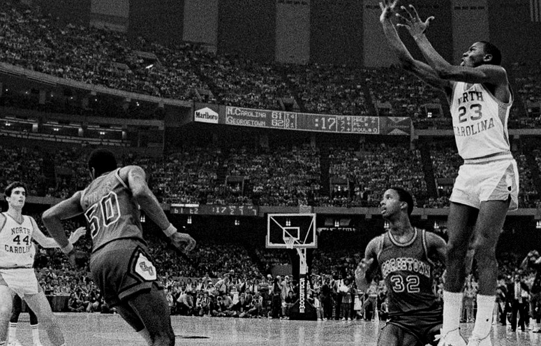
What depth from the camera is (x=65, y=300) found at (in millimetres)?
32796

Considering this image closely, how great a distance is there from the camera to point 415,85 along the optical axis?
164ft

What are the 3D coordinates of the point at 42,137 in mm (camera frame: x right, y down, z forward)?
(-13776, -2177, 43860)

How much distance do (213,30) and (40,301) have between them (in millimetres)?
42138

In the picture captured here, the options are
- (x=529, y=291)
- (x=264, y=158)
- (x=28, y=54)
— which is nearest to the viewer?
(x=529, y=291)

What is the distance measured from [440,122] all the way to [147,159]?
60.7ft

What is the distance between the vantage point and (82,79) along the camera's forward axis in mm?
40756

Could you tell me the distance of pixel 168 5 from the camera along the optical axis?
162 ft

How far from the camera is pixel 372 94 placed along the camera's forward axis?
162 feet

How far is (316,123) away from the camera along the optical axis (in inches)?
1780

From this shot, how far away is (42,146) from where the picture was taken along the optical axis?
43.4 meters

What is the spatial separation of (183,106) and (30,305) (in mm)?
34207

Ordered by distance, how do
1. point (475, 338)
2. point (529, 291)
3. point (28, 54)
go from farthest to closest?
point (28, 54)
point (529, 291)
point (475, 338)

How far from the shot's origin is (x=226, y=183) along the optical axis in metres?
44.8

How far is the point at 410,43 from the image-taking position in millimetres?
55200

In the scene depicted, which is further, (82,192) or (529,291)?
(529,291)

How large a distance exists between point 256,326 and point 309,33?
3034 cm

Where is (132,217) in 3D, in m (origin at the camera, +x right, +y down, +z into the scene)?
(-1.04, 0.33, 5.53)

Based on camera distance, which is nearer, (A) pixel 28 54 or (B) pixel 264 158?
(A) pixel 28 54

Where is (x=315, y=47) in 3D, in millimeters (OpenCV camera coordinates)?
(3148, -8933, 51443)

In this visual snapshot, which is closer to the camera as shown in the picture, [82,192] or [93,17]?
[82,192]

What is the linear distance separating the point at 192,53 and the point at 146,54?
339cm

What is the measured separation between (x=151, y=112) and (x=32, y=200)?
9257 mm
